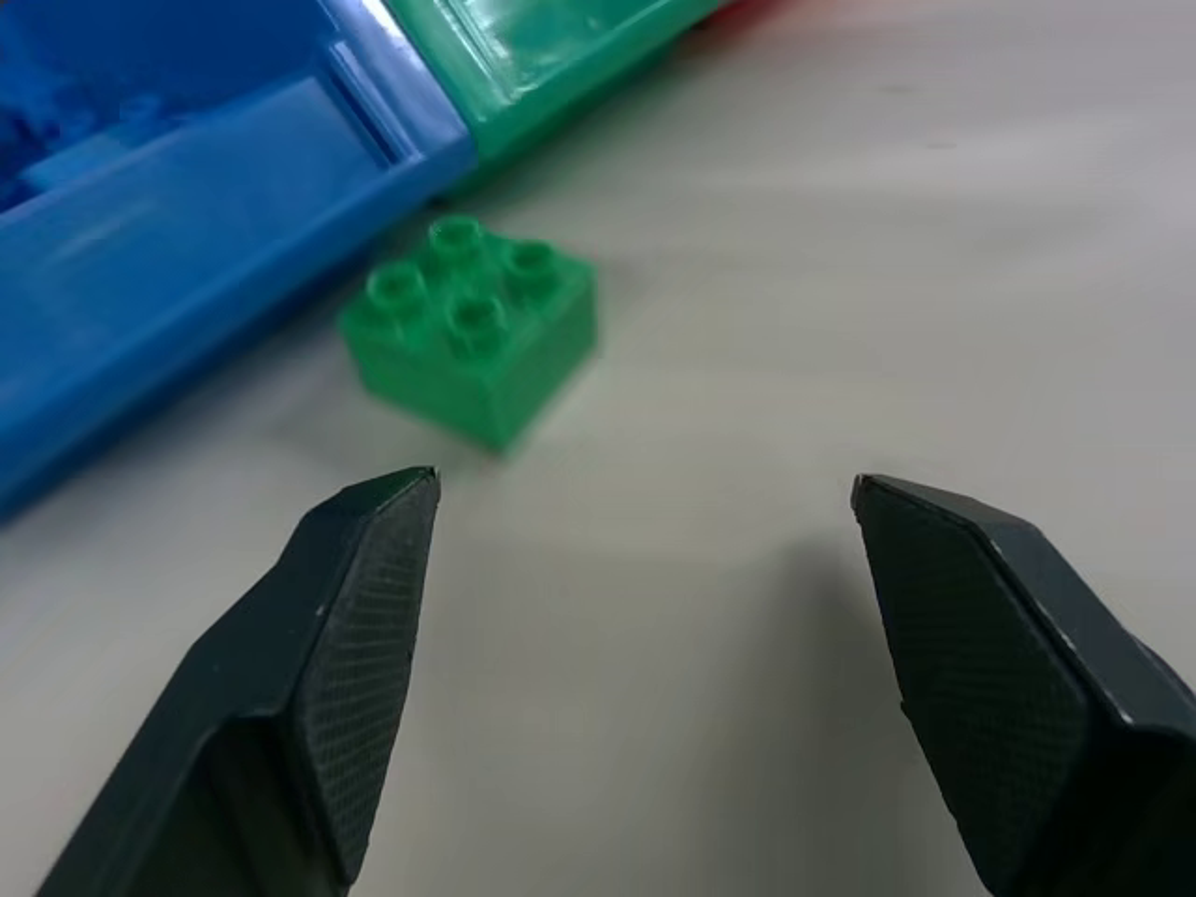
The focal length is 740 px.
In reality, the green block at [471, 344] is 4.0 cm wide.
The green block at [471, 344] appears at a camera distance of 12.0 cm.
